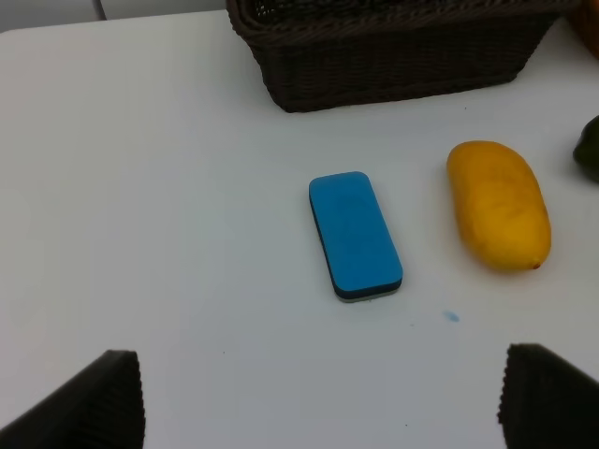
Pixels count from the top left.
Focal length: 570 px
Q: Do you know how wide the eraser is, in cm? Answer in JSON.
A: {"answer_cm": 5.0}
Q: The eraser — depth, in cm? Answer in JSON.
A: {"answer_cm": 41.7}
